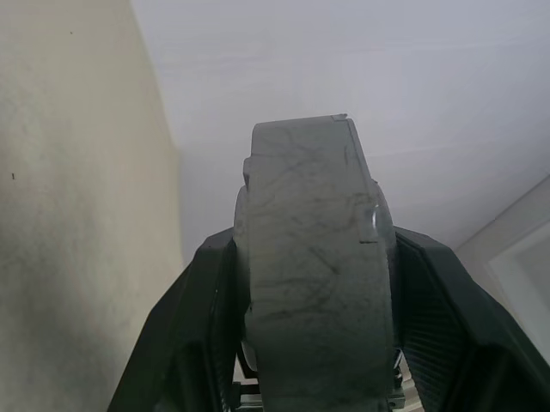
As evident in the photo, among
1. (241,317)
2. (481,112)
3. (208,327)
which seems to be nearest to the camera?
(208,327)

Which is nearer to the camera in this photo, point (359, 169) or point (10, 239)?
point (359, 169)

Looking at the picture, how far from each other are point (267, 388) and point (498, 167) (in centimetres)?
103.9

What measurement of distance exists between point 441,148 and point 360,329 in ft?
2.96

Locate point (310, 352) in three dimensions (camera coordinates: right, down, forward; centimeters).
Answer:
(0.7, 2.9, 6.8)

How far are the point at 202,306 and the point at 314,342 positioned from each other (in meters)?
0.02

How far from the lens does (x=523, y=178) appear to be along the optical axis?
930 mm

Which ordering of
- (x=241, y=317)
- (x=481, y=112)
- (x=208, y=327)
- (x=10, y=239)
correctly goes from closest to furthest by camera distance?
(x=208, y=327) < (x=241, y=317) < (x=10, y=239) < (x=481, y=112)

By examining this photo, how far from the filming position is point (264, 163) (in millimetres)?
89

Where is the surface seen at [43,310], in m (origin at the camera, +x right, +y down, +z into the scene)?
(-0.103, 0.046, 0.148)

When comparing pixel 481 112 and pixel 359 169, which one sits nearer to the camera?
pixel 359 169

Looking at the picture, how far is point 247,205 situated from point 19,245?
0.400ft

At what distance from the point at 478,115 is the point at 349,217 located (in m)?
0.92

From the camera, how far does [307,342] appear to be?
68mm

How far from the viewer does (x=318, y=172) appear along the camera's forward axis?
0.09m

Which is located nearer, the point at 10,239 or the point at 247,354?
the point at 247,354

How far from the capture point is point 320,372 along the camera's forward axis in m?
0.07

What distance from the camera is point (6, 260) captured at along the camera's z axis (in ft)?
0.44

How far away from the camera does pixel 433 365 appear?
0.07 metres

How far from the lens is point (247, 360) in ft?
0.24

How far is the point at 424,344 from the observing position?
6.9 centimetres

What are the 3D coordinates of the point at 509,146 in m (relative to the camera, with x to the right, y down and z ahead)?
(0.615, -0.162, 0.881)

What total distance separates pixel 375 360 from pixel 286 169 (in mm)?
48
